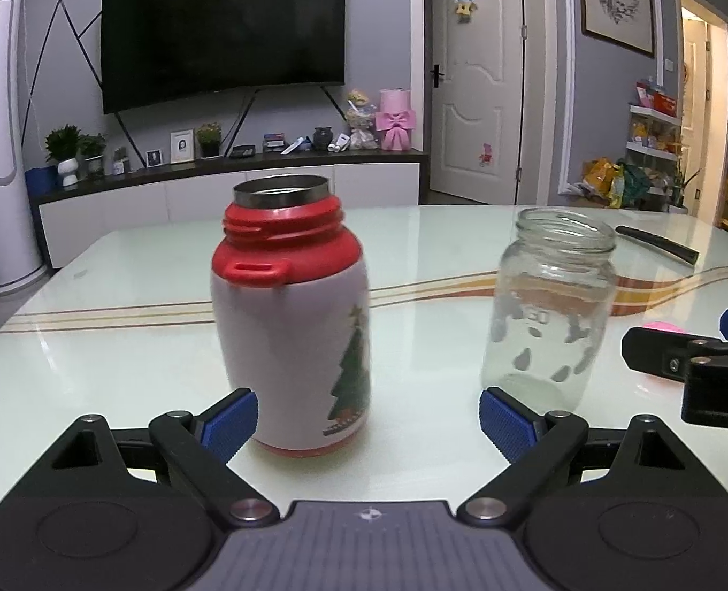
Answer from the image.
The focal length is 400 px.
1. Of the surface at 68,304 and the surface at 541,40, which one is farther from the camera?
the surface at 541,40
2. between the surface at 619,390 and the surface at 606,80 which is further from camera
the surface at 606,80
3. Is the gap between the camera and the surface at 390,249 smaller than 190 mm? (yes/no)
no
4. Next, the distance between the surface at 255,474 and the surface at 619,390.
~244 mm
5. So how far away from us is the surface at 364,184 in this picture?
~1607 mm
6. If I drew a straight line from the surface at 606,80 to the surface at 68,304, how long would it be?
~2525 mm
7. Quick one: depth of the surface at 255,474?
~189 mm
